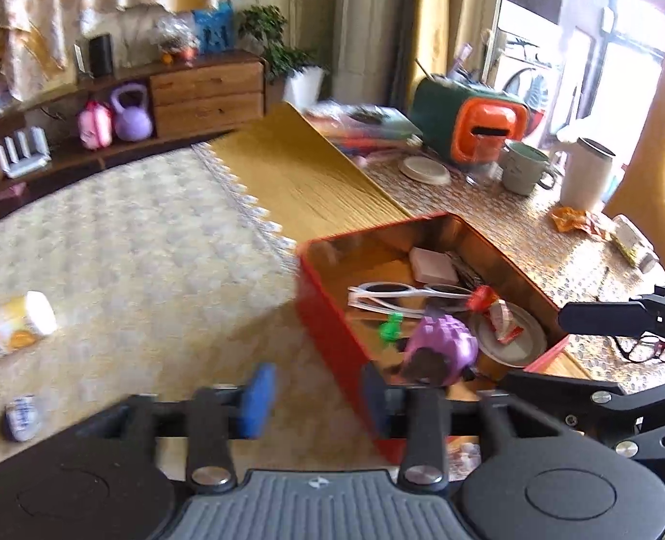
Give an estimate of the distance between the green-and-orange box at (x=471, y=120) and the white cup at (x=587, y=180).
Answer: 230mm.
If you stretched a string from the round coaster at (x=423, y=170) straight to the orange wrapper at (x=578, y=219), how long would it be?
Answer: 274mm.
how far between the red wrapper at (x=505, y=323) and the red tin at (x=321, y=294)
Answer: 155mm.
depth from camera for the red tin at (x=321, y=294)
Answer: 257mm.
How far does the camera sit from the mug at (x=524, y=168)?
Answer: 525mm.
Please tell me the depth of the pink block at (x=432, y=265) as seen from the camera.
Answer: 358mm.
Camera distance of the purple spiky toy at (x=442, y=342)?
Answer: 245mm.
